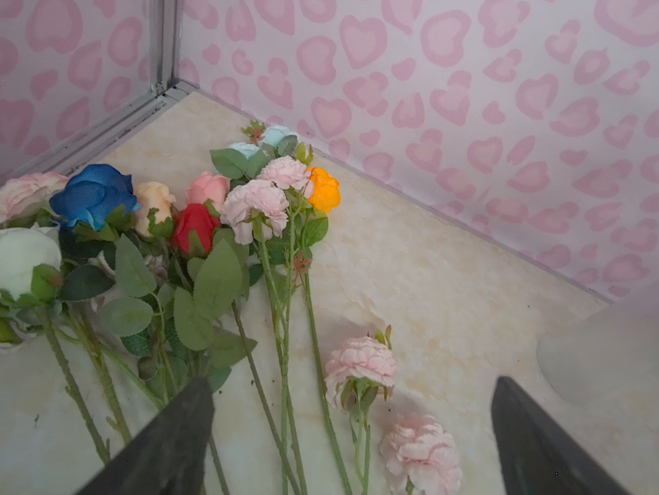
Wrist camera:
Query: Determine if the end effector, advanced 0.2 meters along its pointing direction, would still be short of the orange rose. Answer yes or no.
Result: yes
Query: Looking down from my wrist, is the orange rose off to my left? Answer yes or no.
Result: yes
